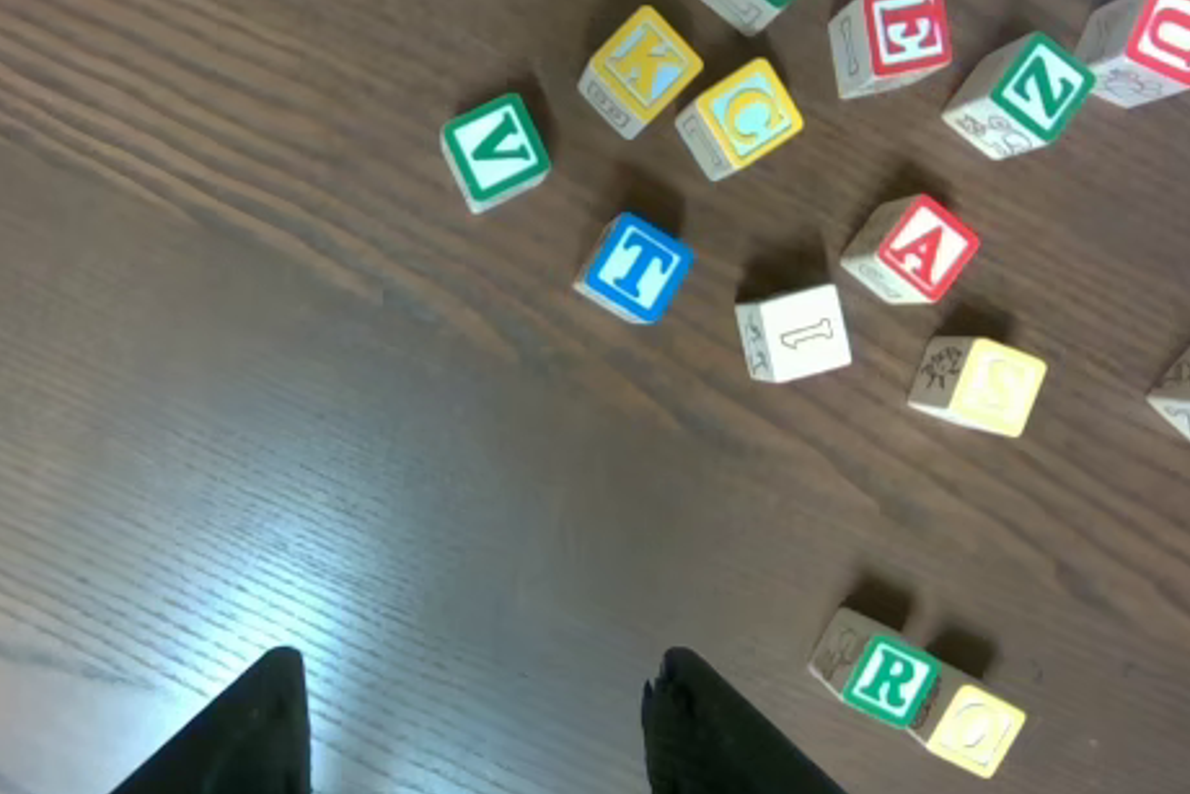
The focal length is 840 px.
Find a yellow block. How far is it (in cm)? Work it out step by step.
Location: (648, 63)
Edge pixels: (615, 33), (676, 93)
Apparent size = √((676 − 615)² + (93 − 33)²) = 86 px
Physical size ≈ 3.0 cm
Depth = focal length × physical size / apparent size = 840 × 3.0 / 86 = 29.3 cm
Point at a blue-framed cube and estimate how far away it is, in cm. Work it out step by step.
Location: (635, 270)
Edge pixels: (611, 311), (659, 232)
Apparent size = √((659 − 611)² + (311 − 232)²) = 92 px
Physical size ≈ 3.3 cm
Depth = focal length × physical size / apparent size = 840 × 3.3 / 92 = 30.1 cm
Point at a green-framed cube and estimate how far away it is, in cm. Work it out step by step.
Location: (497, 156)
Edge pixels: (473, 109), (516, 194)
Apparent size = √((516 − 473)² + (194 − 109)²) = 95 px
Physical size ≈ 3.3 cm
Depth = focal length × physical size / apparent size = 840 × 3.3 / 95 = 29.2 cm
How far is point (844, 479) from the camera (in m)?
0.34
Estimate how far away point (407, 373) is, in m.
0.33
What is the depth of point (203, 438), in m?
0.33
